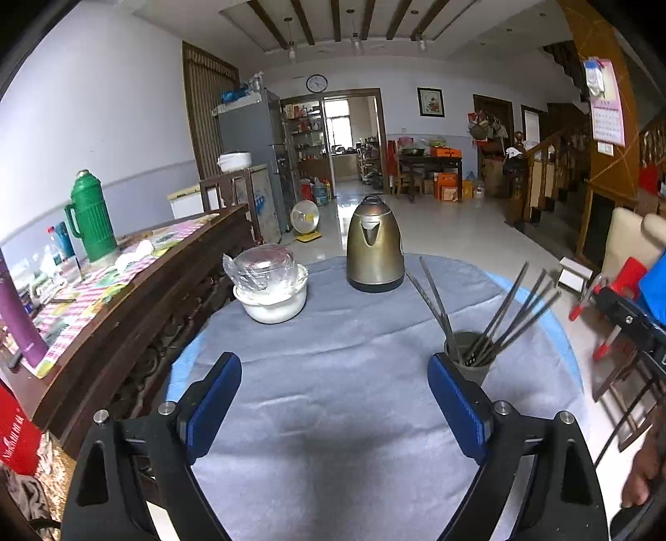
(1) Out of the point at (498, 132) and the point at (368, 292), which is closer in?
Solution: The point at (368, 292).
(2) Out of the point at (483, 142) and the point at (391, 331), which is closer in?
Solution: The point at (391, 331).
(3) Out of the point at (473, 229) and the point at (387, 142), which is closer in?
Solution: The point at (473, 229).
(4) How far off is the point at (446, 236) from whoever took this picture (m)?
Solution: 2.44 m.
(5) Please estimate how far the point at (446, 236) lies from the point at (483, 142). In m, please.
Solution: 3.04 m.
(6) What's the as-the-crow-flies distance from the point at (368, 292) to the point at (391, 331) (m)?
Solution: 0.16 m.
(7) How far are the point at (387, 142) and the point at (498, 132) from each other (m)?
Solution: 2.36 m.
